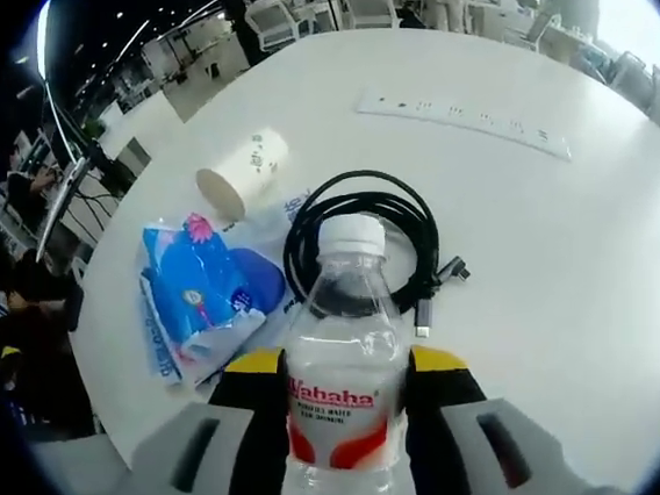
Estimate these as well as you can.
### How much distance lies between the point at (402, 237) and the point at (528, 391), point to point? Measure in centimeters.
Roughly 15 centimetres

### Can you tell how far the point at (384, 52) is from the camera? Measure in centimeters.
Roughly 33 centimetres

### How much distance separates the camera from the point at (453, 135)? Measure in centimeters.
Roughly 21 centimetres

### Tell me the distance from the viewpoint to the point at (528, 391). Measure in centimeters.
Roughly 10 centimetres

